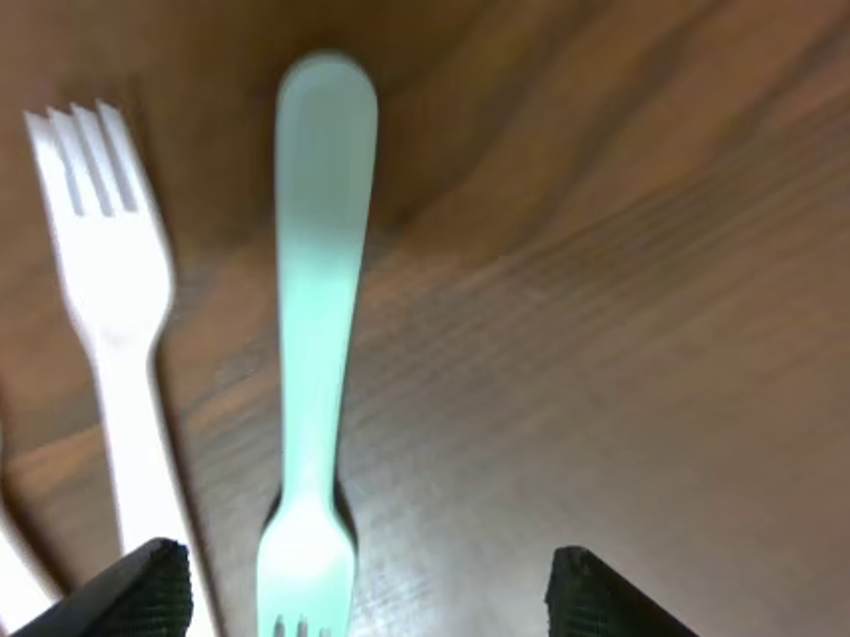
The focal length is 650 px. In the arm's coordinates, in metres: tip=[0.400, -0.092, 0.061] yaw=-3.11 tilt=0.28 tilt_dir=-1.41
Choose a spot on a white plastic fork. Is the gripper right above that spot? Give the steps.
White plastic fork: at (98, 198)
Going straight down, the gripper lands at: (376, 451)
Gap right in the picture: about -0.066 m
Gap up in the picture: about 0.062 m
Picture right, in the arm's axes = (cos(yaw), sin(yaw)) = (cos(-3.11), sin(-3.11)) = (-1.000, -0.032)
Picture up, in the arm's axes = (-sin(yaw), cos(yaw)) = (0.032, -1.000)
Move = gap right * picture right + gap up * picture up = -0.066 * (-1.000, -0.032) + 0.062 * (0.032, -1.000) = (0.068, -0.060) m
Target = tip + move = (0.400, -0.092) + (0.068, -0.060) = (0.468, -0.152) m
Distance to move = sqrt(0.068^2 + (-0.060)^2) = 0.091 m
Lined up (within 0.02 m)? 0.091 >= 0.02, so no
